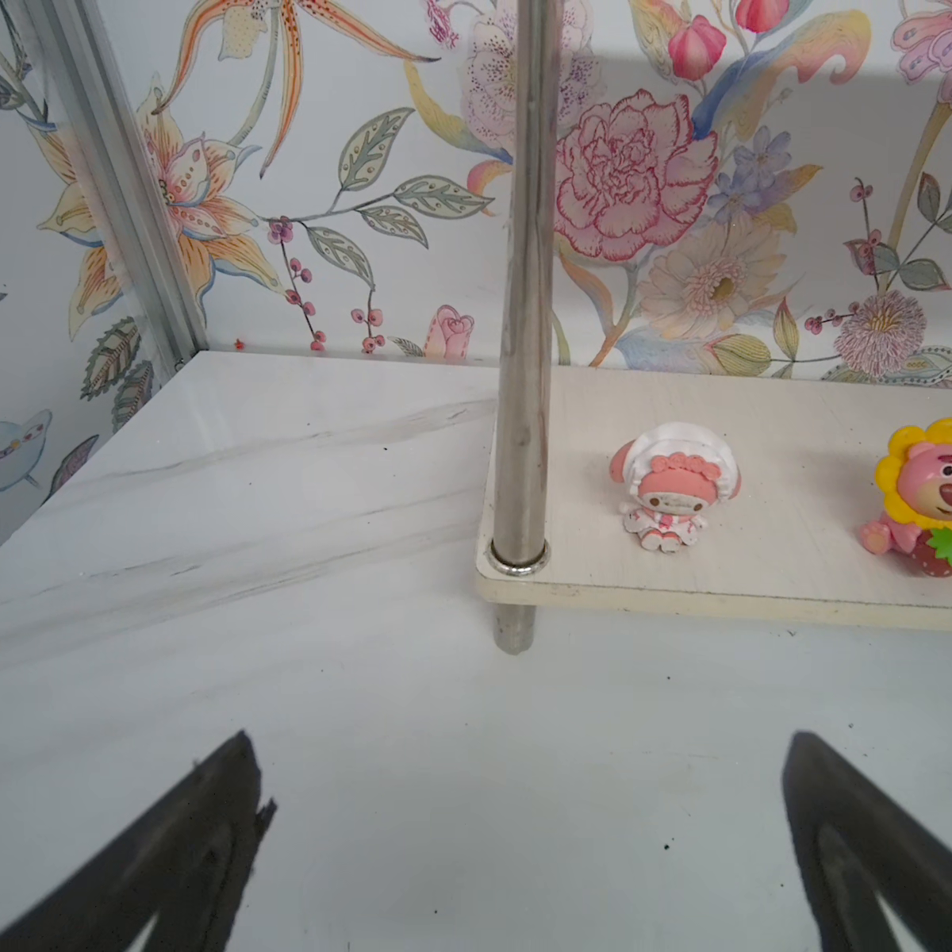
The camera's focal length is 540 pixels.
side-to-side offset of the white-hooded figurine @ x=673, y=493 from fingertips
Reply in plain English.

The lateral offset of the white-hooded figurine @ x=673, y=493 from the gripper fingertips is 6.7 centimetres to the right.

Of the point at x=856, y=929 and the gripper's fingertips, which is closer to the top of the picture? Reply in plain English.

The gripper's fingertips are nearer the top of the picture than the point at x=856, y=929.

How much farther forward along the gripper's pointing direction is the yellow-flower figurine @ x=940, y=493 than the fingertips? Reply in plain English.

Projected onto the approach axis, the distance from the fingertips to the yellow-flower figurine @ x=940, y=493 comes to 14.8 centimetres.

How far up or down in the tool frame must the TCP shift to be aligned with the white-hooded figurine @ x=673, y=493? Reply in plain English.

The up/down move of the end effector in its own frame that lines it up with the white-hooded figurine @ x=673, y=493 is 3.1 centimetres down.

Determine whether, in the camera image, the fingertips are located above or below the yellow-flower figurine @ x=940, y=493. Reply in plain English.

In the camera image, the fingertips are below the yellow-flower figurine @ x=940, y=493.

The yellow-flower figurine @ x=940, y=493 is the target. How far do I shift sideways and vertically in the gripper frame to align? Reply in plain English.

The in-plane displacement from the gripper axis to the yellow-flower figurine @ x=940, y=493 amounts to 18.9 centimetres to the right and 3.3 centimetres down.

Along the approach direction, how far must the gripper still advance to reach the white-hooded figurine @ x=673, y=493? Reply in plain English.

Counting only the direction the gripper points, the white-hooded figurine @ x=673, y=493 is ahead of the jaw tips by 14.6 centimetres.

